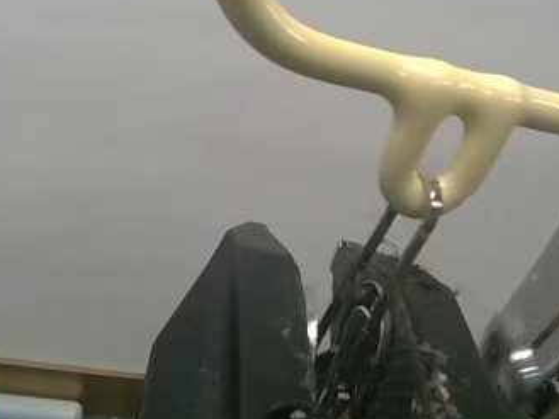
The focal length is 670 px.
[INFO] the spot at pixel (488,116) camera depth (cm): 10.2
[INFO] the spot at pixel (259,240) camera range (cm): 8.8
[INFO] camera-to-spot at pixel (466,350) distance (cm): 7.6
